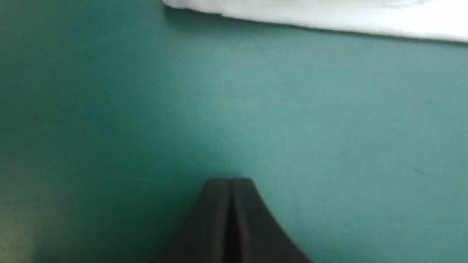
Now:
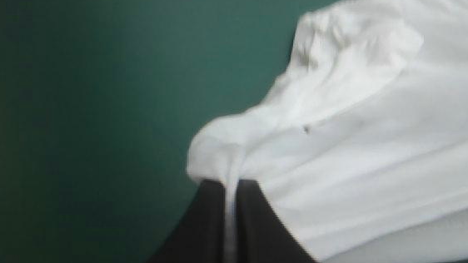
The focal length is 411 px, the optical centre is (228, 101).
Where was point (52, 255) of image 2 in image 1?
out of view
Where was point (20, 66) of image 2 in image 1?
out of view
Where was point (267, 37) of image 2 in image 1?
out of view
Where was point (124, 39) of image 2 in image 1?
out of view
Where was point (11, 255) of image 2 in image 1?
out of view
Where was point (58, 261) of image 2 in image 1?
out of view
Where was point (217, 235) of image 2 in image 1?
on the gripper
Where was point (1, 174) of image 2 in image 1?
out of view
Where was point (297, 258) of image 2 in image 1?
on the gripper
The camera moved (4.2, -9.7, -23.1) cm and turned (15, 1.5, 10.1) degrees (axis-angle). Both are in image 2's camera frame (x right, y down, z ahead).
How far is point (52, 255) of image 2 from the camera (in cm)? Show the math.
Same point in image 1: out of view, so can't triangulate
Estimated depth ≈ 35.1 cm
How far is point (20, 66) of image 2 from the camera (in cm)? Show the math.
Same point in image 1: out of view, so can't triangulate
Estimated depth ≈ 42.2 cm
